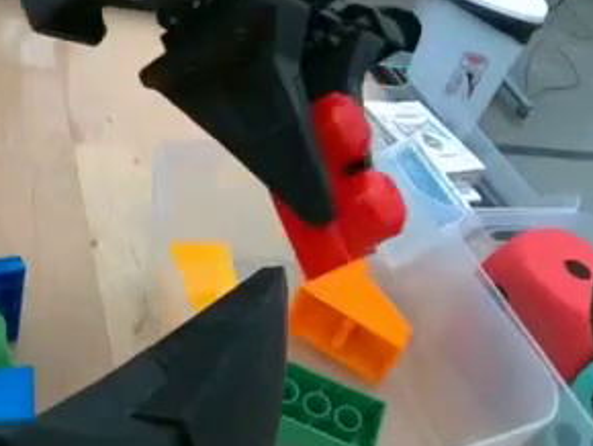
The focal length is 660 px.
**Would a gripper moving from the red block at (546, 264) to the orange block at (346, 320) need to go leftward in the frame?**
yes

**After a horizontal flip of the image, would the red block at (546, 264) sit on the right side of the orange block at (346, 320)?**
no

